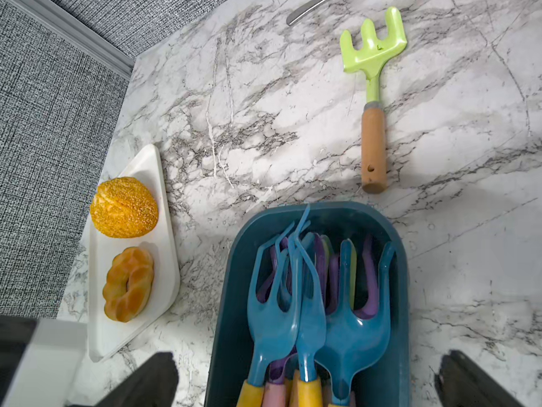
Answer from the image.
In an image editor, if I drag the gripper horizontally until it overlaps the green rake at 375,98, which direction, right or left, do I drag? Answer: Right.
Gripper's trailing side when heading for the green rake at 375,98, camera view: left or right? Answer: Left.
